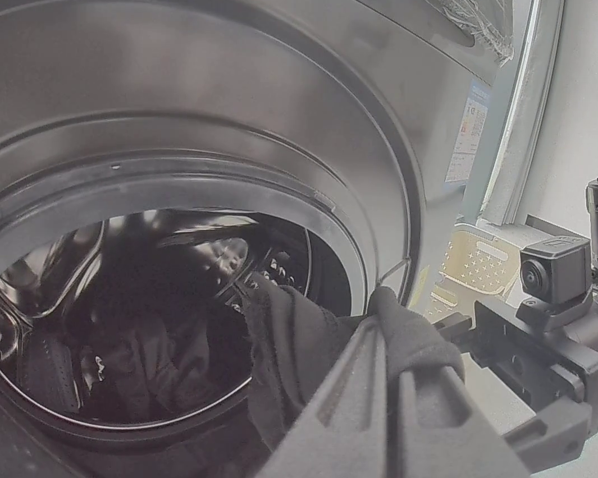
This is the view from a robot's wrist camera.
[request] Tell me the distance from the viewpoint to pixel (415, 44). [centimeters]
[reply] 14.5 cm
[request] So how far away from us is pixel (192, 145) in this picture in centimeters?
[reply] 12.7 cm
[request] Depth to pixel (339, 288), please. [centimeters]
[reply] 26.4 cm
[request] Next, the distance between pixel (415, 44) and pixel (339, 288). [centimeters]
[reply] 20.7 cm
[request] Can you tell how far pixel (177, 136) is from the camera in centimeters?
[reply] 12.1 cm
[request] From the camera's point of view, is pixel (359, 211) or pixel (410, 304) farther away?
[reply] pixel (410, 304)
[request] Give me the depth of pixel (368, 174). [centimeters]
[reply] 19.6 cm
